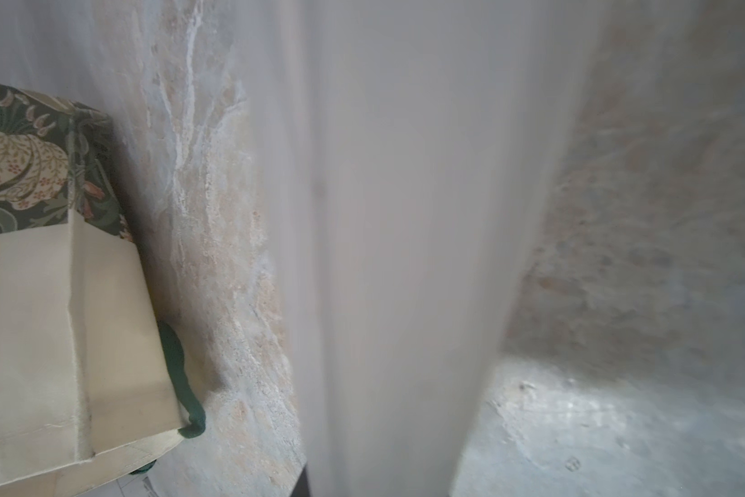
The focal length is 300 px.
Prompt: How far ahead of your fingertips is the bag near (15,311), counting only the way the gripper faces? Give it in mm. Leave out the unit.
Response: 92

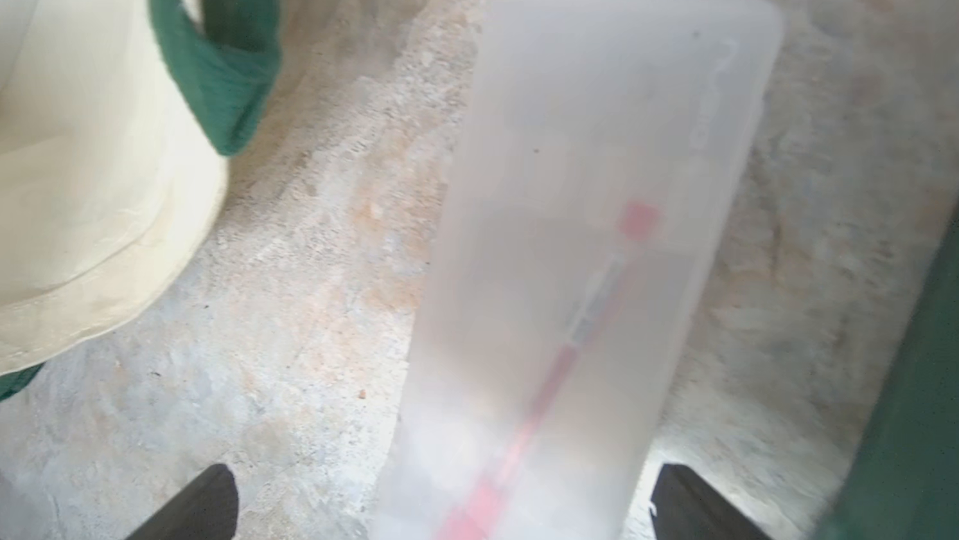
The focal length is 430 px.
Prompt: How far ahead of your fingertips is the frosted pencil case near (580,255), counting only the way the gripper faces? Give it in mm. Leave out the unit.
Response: 51

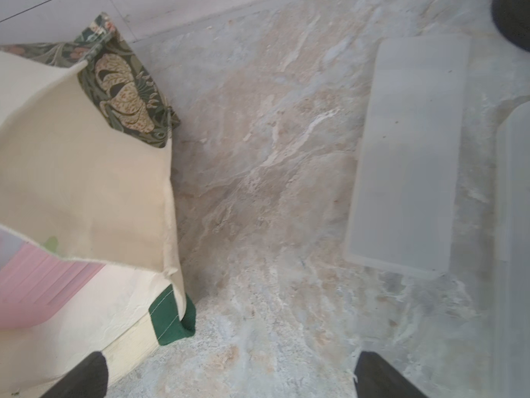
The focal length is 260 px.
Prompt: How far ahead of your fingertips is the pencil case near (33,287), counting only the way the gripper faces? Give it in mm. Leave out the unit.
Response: 150

